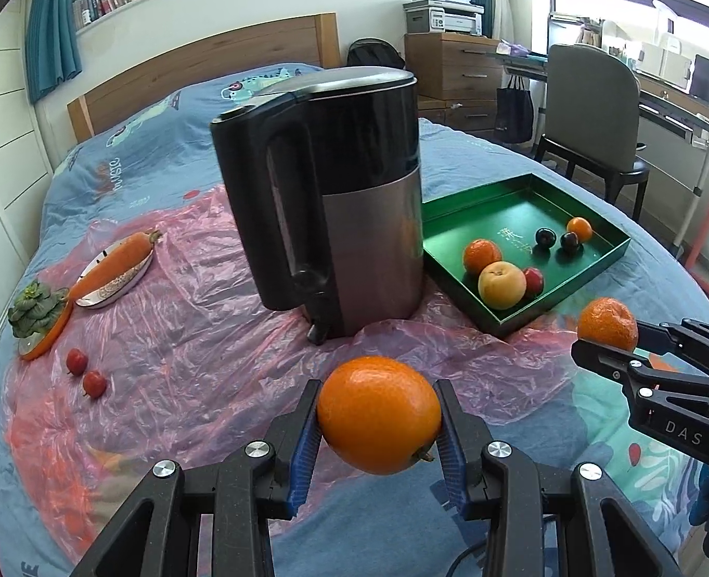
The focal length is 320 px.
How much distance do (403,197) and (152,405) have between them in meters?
0.322

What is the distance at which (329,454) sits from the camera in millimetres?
229

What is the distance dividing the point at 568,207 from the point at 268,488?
0.551m

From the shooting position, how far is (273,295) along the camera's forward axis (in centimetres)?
22.1

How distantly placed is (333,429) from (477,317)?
0.810 ft

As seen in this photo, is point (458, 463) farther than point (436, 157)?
No

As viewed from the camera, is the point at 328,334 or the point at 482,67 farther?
the point at 482,67

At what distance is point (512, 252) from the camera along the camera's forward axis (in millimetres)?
381

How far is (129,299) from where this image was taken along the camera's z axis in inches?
15.73

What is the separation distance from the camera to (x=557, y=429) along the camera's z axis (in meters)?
0.208

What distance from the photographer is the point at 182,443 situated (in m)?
0.241

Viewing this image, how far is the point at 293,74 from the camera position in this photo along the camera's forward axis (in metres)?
1.191

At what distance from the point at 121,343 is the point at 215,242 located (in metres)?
0.208

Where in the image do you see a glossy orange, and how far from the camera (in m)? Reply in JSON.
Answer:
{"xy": [379, 416], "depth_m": 0.087}

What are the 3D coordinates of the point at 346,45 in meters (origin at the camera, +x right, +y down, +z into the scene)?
(-0.072, -1.425, 1.476)

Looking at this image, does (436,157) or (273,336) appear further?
(436,157)

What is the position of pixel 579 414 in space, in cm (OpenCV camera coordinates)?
(19.5, 10.8, 21.1)

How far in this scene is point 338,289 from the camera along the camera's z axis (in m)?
0.283

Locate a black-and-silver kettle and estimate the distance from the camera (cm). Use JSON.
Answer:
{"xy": [333, 200], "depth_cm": 22.6}
